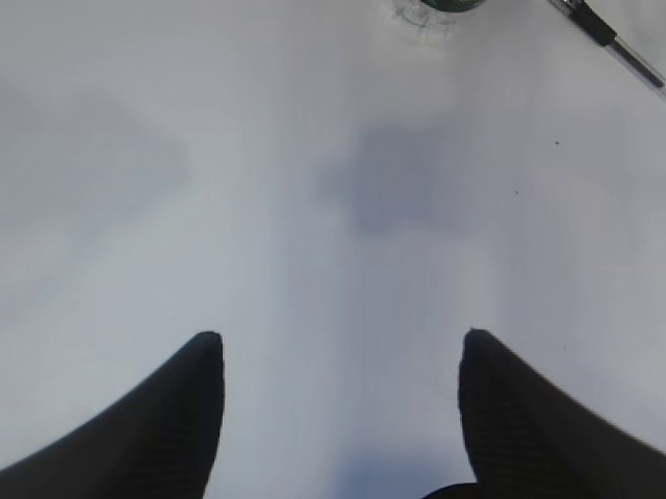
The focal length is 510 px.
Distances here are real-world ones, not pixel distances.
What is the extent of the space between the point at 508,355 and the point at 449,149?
0.215 meters

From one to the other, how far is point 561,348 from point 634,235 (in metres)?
0.085

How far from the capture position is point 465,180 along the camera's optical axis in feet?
1.003

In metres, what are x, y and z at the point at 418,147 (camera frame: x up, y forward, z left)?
(0.050, 0.301, -0.051)

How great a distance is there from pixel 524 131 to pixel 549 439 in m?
0.267

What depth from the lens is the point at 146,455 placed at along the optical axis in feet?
0.243

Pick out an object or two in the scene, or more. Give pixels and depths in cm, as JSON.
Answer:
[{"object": "pen", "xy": [613, 42], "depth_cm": 32.2}]

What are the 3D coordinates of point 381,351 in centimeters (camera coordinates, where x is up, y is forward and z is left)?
(-6.9, 29.6, -2.8)

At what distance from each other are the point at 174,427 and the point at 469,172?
254mm

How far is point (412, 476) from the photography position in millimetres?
298

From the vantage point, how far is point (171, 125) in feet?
0.916

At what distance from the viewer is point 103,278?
0.272 m

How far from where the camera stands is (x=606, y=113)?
12.65 inches

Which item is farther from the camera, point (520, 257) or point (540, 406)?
point (520, 257)

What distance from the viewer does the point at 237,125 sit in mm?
285

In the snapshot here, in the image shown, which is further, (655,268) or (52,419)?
(655,268)

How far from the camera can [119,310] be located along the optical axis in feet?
0.897

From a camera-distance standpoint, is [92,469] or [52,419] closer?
[92,469]
